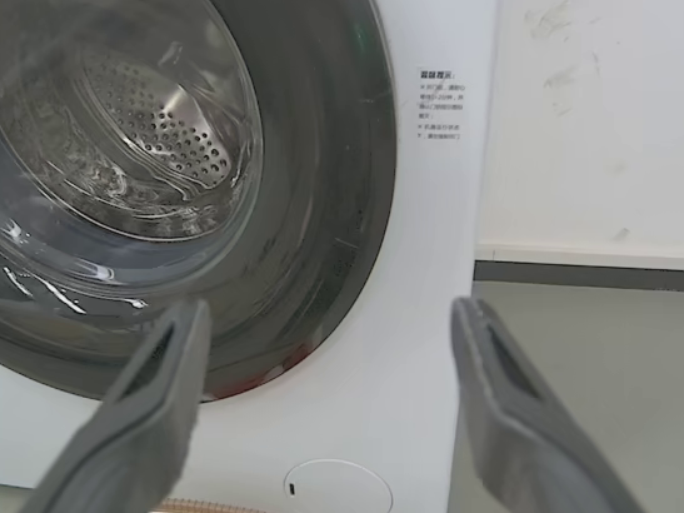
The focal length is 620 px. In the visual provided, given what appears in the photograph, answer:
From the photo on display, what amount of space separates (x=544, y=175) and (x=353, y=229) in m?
0.719

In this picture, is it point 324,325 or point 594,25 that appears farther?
point 594,25

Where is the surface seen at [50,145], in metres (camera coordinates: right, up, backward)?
(-0.264, 0.100, -0.552)

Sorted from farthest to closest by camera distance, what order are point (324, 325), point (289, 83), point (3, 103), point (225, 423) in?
point (225, 423) > point (3, 103) > point (324, 325) > point (289, 83)

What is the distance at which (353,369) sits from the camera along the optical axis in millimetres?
550

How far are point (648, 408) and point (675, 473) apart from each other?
116 millimetres

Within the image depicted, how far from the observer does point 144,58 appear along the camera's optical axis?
1.622ft

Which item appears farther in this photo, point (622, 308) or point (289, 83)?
point (622, 308)

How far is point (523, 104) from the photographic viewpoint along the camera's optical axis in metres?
1.007

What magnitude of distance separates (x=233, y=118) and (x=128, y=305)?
0.620 feet

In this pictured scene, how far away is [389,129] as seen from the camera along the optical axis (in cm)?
38.9

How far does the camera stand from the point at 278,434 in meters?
0.607

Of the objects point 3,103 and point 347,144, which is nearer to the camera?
point 347,144

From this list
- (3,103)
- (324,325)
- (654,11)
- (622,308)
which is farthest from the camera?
(622,308)

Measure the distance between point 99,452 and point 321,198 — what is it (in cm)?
35.8

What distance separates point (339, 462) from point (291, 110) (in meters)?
0.365

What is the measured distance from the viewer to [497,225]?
43.76 inches

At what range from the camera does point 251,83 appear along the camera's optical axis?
41.8 cm

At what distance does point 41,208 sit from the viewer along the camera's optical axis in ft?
1.919

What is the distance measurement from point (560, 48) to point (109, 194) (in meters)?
0.718

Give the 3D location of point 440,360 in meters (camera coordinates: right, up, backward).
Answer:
(0.084, -0.090, -0.532)

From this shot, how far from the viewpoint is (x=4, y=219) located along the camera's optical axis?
1.845ft

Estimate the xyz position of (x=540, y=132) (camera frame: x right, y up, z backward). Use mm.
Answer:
(320, 201, -1025)
